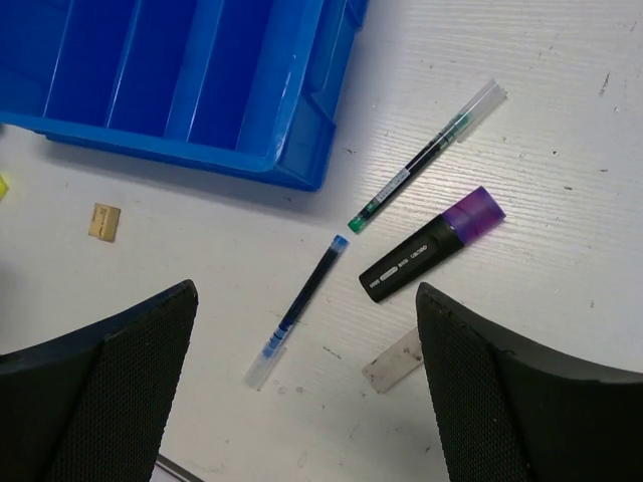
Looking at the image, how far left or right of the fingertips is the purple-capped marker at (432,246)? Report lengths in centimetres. 8 right
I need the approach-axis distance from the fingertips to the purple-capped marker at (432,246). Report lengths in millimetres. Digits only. 85
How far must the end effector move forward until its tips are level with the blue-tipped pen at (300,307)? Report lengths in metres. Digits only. 0.08
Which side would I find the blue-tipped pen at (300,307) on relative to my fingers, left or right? left
